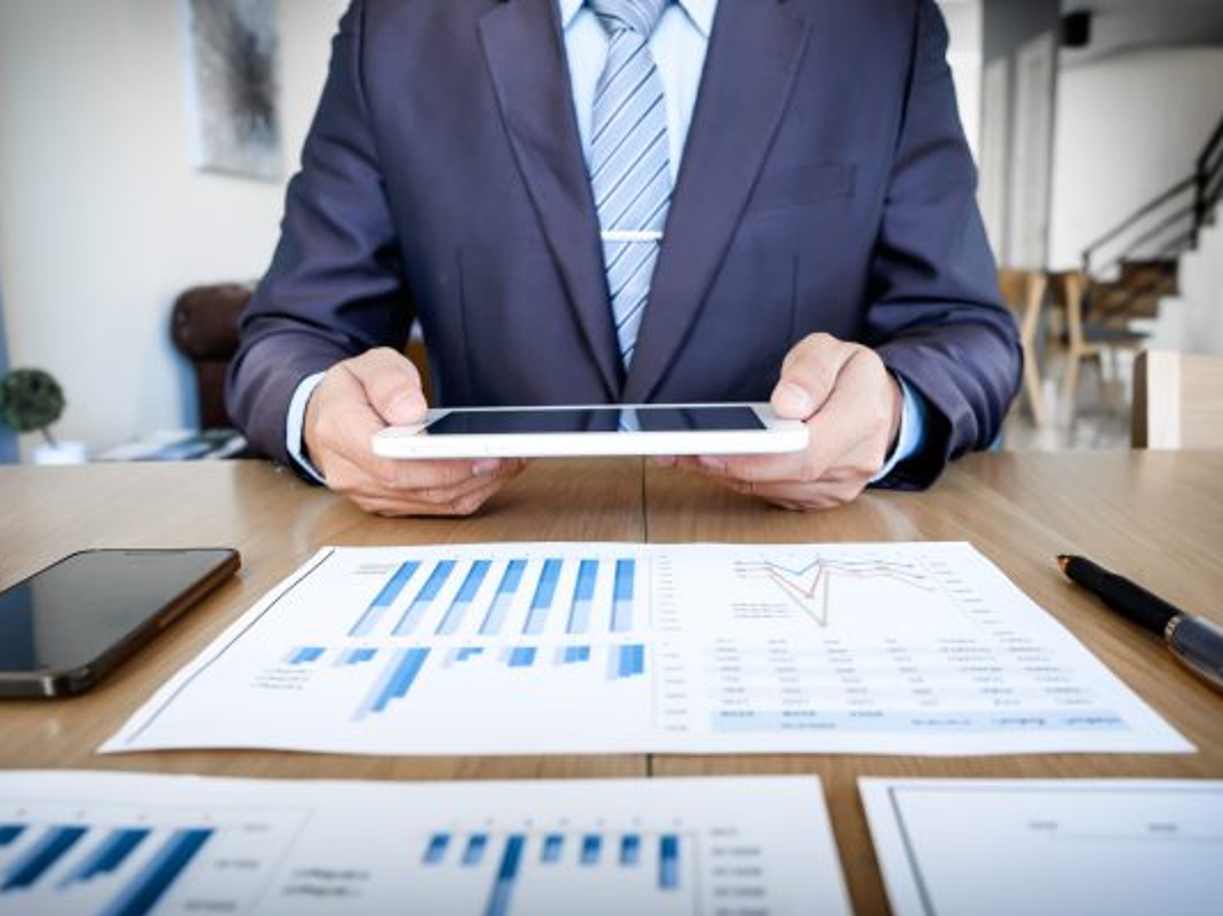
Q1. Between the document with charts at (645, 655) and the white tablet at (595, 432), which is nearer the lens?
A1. document with charts

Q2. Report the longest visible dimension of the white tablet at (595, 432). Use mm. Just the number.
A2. 173

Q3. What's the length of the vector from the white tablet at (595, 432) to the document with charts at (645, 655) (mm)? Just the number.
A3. 108

